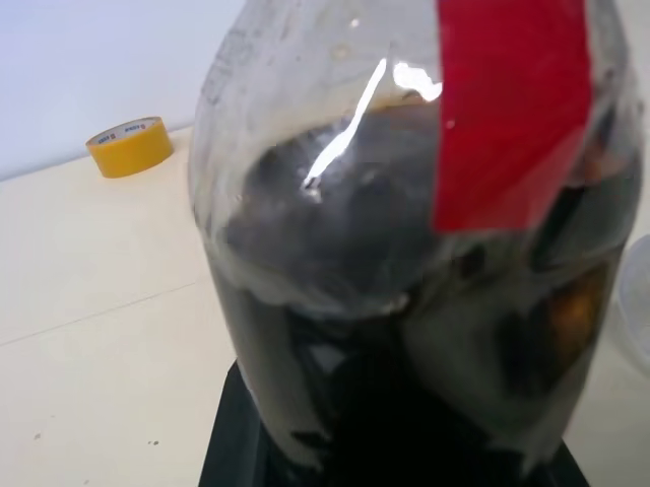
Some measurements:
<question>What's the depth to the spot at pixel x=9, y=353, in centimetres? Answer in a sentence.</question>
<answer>The distance from the camera to the spot at pixel x=9, y=353 is 24.8 cm.</answer>
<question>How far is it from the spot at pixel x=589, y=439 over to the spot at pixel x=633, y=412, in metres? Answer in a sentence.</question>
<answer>Measured point to point, the spot at pixel x=589, y=439 and the spot at pixel x=633, y=412 are 0.020 m apart.</answer>
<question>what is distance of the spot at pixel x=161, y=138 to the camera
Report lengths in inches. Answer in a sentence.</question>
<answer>The distance between the lens and the spot at pixel x=161, y=138 is 19.5 in.</answer>
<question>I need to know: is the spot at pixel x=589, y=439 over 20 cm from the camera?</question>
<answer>Nope.</answer>
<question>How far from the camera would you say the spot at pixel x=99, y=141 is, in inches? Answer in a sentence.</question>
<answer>From the viewpoint of this photo, the spot at pixel x=99, y=141 is 18.9 in away.</answer>
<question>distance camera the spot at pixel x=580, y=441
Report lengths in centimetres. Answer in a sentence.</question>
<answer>In camera coordinates, the spot at pixel x=580, y=441 has a depth of 13.8 cm.</answer>
